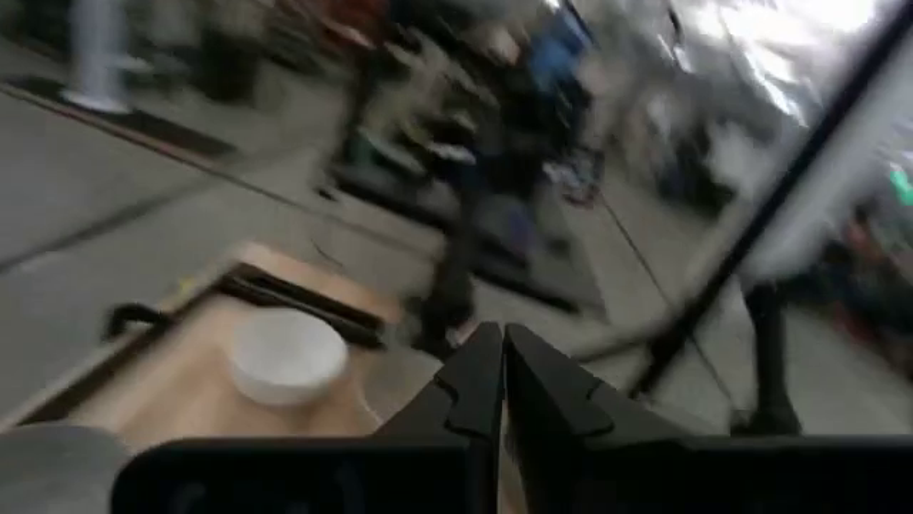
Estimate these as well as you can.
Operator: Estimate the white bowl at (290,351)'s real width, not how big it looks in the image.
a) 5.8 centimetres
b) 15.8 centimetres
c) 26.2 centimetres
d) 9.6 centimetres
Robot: b) 15.8 centimetres
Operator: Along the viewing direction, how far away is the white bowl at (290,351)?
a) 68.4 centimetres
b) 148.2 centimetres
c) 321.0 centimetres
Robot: a) 68.4 centimetres
